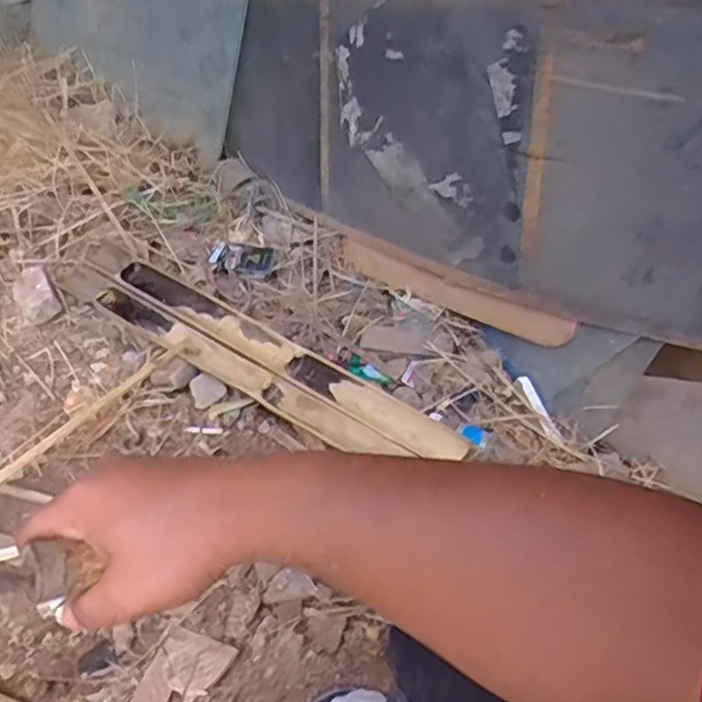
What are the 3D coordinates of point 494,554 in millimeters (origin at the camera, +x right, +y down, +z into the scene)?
(64, 90, 302)

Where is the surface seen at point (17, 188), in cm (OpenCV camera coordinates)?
(-66.1, -32.4, 135.5)

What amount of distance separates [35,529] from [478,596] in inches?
8.67

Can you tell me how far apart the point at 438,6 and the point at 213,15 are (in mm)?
669

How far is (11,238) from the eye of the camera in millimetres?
1284

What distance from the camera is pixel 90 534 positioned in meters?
0.339

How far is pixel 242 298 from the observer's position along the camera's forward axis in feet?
3.844

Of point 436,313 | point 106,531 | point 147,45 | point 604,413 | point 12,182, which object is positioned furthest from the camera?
point 147,45

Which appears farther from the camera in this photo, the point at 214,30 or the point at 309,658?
the point at 214,30

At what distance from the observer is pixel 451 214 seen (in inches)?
38.87

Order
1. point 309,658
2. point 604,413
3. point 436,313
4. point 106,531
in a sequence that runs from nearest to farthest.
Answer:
point 106,531
point 309,658
point 604,413
point 436,313

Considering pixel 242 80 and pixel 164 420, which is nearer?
pixel 164 420

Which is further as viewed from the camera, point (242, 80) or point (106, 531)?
point (242, 80)

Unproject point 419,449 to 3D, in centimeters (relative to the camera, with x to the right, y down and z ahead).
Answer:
(9.4, 13.4, 92.9)

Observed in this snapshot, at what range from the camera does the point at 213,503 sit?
1.094 feet

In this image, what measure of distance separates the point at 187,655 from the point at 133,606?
0.510m

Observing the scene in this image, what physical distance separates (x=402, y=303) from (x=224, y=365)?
12.02 inches

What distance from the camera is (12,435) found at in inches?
40.05

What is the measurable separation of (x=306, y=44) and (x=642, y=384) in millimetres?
840

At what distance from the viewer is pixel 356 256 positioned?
1208 millimetres

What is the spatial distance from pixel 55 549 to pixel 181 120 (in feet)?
4.473

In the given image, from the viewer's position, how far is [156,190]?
4.414 ft

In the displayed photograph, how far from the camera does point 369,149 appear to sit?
1082mm
